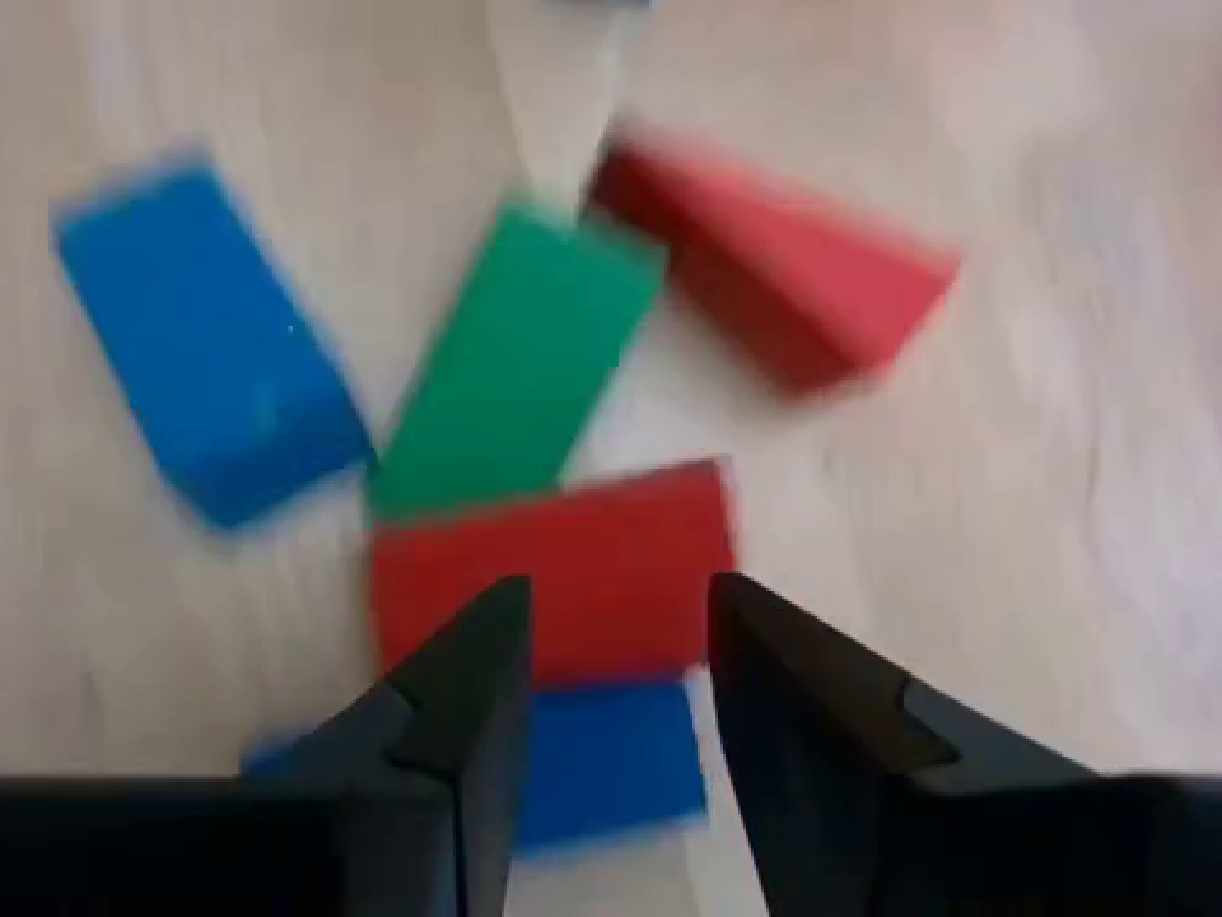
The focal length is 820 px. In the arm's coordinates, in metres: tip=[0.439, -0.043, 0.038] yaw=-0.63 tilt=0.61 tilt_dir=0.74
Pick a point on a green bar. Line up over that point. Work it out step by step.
Green bar: at (515, 360)
Where the gripper would land: (597, 609)
Gap right in the picture ≈ -0.013 m
Gap up in the picture ≈ 0.041 m
Picture right, in the arm's axes = (cos(yaw), sin(yaw)) = (cos(-0.63), sin(-0.63)) = (0.808, -0.589)
Picture up, in the arm's axes = (-sin(yaw), cos(yaw)) = (0.589, 0.808)
Move = gap right * picture right + gap up * picture up = -0.013 * (0.808, -0.589) + 0.041 * (0.589, 0.808) = (0.014, 0.041) m
New position = tip + move = (0.439, -0.043) + (0.014, 0.041) = (0.453, -0.002) m
Distance to move = sqrt(0.014^2 + 0.041^2) = 0.043 m
Lined up to begin with (within 0.02 m)? 0.043 >= 0.02, so no
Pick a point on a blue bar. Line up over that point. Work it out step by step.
Blue bar: at (207, 332)
Where the gripper would land: (597, 609)
Gap right in the picture ≈ -0.061 m
Gap up in the picture ≈ 0.042 m
Picture right, in the arm's axes = (cos(yaw), sin(yaw)) = (cos(-0.63), sin(-0.63)) = (0.808, -0.589)
Picture up, in the arm's axes = (-sin(yaw), cos(yaw)) = (0.589, 0.808)
Move = gap right * picture right + gap up * picture up = -0.061 * (0.808, -0.589) + 0.042 * (0.589, 0.808) = (-0.025, 0.070) m
New position = tip + move = (0.439, -0.043) + (-0.025, 0.070) = (0.414, 0.027) m
Distance to move = sqrt((-0.025)^2 + 0.070^2) = 0.074 m
Lined up to begin with (within 0.02 m)? 0.074 >= 0.02, so no
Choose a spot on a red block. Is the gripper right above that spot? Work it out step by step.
Red block: at (551, 566)
Where the gripper would land: (597, 609)
Gap right in the picture ≈ -0.008 m
Gap up in the picture ≈ 0.007 m
Picture right, in the arm's axes = (cos(yaw), sin(yaw)) = (cos(-0.63), sin(-0.63)) = (0.808, -0.589)
Picture up, in the arm's axes = (-sin(yaw), cos(yaw)) = (0.589, 0.808)
Move = gap right * picture right + gap up * picture up = -0.008 * (0.808, -0.589) + 0.007 * (0.589, 0.808) = (-0.002, 0.010) m
New position = tip + move = (0.439, -0.043) + (-0.002, 0.010) = (0.437, -0.033) m
Distance to move = sqrt((-0.002)^2 + 0.010^2) = 0.010 m
Lined up (within 0.02 m)? 0.010 < 0.02, so yes
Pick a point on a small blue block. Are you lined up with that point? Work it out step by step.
Small blue block: at (602, 752)
Where the gripper would land: (597, 609)
Gap right in the picture ≈ 0.001 m
Gap up in the picture ≈ -0.022 m
Picture right, in the arm's axes = (cos(yaw), sin(yaw)) = (cos(-0.63), sin(-0.63)) = (0.808, -0.589)
Picture up, in the arm's axes = (-sin(yaw), cos(yaw)) = (0.589, 0.808)
Move = gap right * picture right + gap up * picture up = 0.001 * (0.808, -0.589) + (-0.022) * (0.589, 0.808) = (-0.012, -0.018) m
New position = tip + move = (0.439, -0.043) + (-0.012, -0.018) = (0.427, -0.061) m
Distance to move = sqrt((-0.012)^2 + (-0.018)^2) = 0.022 m
Lined up (within 0.02 m)? 0.022 >= 0.02, so no
